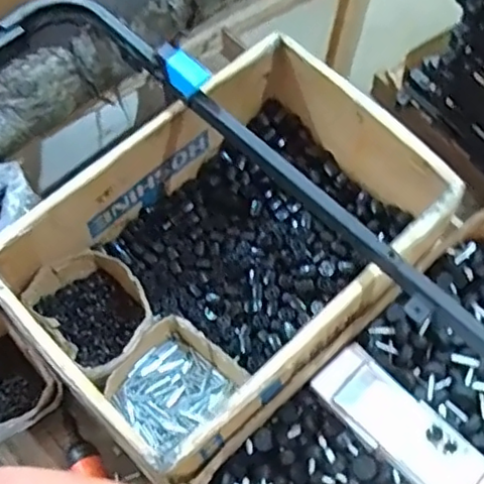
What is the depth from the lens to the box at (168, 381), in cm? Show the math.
Edge pixels: (211, 341), (134, 431)
Physical size across the line of sight ≈ 15.3 cm
Size in the image = √((211 − 134)² + (431 − 341)²) = 118 px
Focal length ≈ 630 px
Distance from the camera = focal length × physical size ÷ size in the image = 630 × 15.3 ÷ 118 = 81.7 cm
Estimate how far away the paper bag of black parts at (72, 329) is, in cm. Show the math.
Edge pixels: (41, 268), (124, 357)
Physical size across the line of sight ≈ 16.3 cm
Size in the image = √((124 − 41)² + (357 − 268)²) = 122 px
Distance from the camera = focal length × physical size ÷ size in the image = 630 × 16.3 ÷ 122 = 84.2 cm
